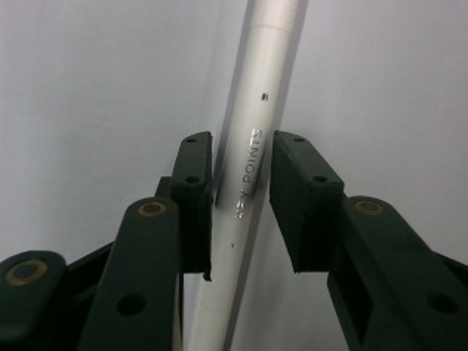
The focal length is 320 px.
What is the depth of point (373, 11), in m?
0.10
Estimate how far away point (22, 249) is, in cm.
12.4
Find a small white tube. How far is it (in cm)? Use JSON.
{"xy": [274, 17], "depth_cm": 9.4}
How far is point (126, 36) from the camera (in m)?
0.11
